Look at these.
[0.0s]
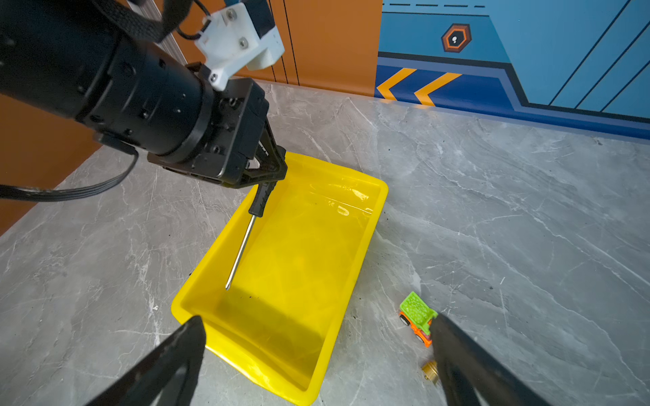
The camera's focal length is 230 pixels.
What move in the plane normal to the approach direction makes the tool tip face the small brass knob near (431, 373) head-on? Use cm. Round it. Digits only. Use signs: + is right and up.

(12, -17)

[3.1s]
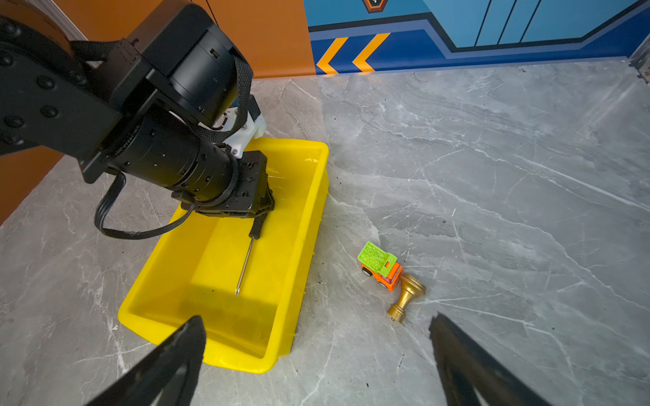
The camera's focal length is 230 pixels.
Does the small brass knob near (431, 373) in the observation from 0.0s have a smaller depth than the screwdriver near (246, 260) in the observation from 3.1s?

Yep

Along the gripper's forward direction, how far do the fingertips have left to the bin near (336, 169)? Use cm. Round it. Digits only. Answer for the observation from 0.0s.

25

